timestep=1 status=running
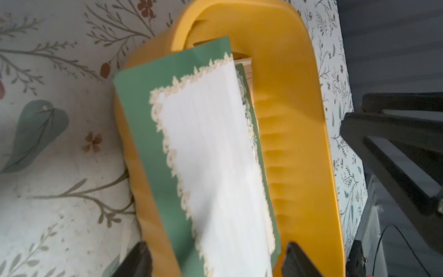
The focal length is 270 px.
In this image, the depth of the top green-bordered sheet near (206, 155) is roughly 114 mm.
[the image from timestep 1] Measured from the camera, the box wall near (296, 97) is 226 mm away.
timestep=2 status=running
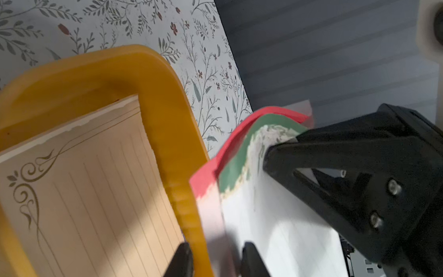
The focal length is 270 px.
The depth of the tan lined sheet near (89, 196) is 193 mm.
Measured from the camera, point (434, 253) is 135 mm away.
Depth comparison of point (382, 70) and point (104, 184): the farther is point (382, 70).
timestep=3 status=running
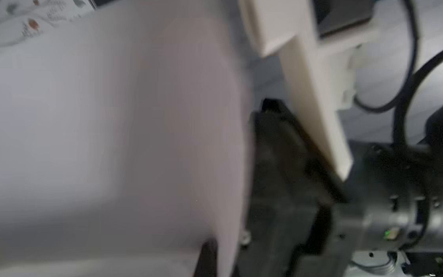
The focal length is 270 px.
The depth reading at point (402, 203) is 138 mm.
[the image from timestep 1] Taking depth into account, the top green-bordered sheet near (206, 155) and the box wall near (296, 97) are 138 mm apart.
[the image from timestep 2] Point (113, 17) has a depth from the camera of 257 mm.
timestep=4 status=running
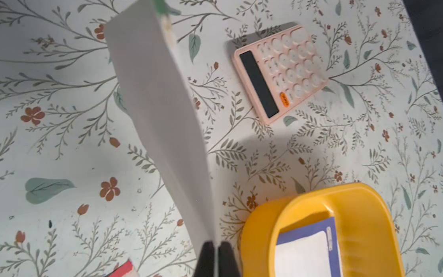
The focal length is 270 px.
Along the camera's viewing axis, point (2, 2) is 199 mm out.
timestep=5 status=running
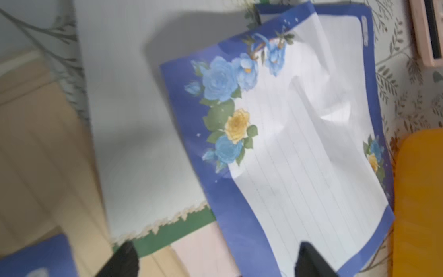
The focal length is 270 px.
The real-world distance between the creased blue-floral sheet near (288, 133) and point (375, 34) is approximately 133 mm.
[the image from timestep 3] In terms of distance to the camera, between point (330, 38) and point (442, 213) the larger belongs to point (442, 213).
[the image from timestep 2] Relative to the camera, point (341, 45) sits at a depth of 576 mm.
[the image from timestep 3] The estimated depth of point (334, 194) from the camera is 113 mm.
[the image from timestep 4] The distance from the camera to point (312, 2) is 381 mm.
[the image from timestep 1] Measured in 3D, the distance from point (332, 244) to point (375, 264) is 493 mm.
